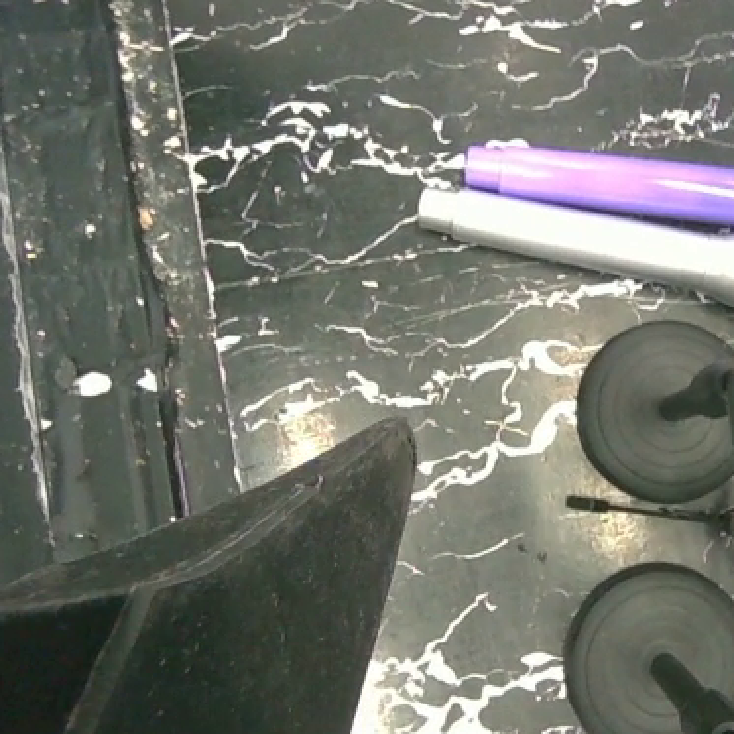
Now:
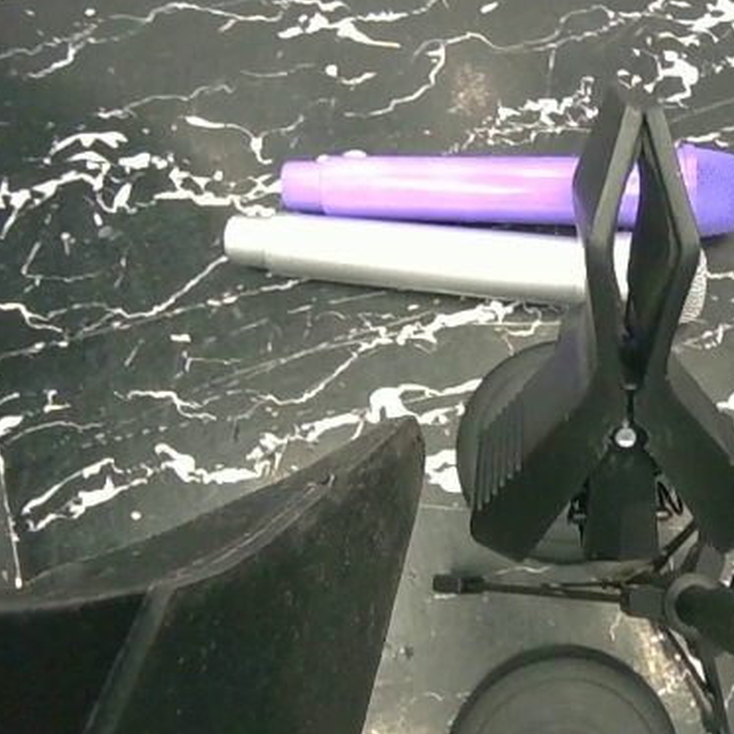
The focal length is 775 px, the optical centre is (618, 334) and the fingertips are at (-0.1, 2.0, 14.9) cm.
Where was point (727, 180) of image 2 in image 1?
out of view
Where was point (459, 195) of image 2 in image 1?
[610, 189]
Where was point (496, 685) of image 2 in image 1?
[614, 588]
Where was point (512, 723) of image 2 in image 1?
[627, 617]
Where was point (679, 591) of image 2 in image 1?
out of view
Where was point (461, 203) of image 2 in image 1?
[611, 196]
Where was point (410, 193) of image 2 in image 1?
[571, 184]
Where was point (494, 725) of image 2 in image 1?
[613, 618]
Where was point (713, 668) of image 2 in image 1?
out of view
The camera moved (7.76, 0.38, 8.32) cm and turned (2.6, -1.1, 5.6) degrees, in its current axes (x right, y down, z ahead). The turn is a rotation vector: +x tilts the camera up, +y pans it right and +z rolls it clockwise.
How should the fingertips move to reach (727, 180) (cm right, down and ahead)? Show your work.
In image 1: out of view, so can't triangulate
Estimated depth ≈ 38.5 cm
Right of the camera = (x - centre x) × depth / focal length = (727 - 618) × 38.5 / 775 = 5.4 cm
Down from the camera = (y - centre y) × depth / focal length = (180 - 334) × 38.5 / 775 = -7.7 cm
From the fingertips = (right, down, depth) - fingertips = (5.4, -7.7, 38.5) - (-0.1, 2.0, 14.9) = (5.5, -9.7, 23.6) cm
Would closing now pinch that exact spot? no
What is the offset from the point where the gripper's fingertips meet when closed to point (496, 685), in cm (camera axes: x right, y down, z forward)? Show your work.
In image 1: (614, 588)
Lens distortion: small
Without the rotation = (614, 588) rotated by (-2.6, 1.1, -5.6) degrees = (656, 626)
Disparity in x = 656 - 496 = 160 px
Pixels from centre = 656 - 618 = 38 px
Depth = (focal length × move right - pixels from centre × move ahead) / disparity = (775 × 7.76 - 38 × 8.32) / 160 = (6014 - 316.16) / 160 = 5697.84 / 160 = 35.6 cm
Right of the camera ≈ -5.7 cm
Down from the camera ≈ 16.3 cm
From the fingertips = (right, down, depth) - fingertips = (-5.7, 16.3, 35.6) - (-0.1, 2.0, 14.9) = (-5.6, 14.3, 20.7) cm
Would closing now pinch that exact spot? no
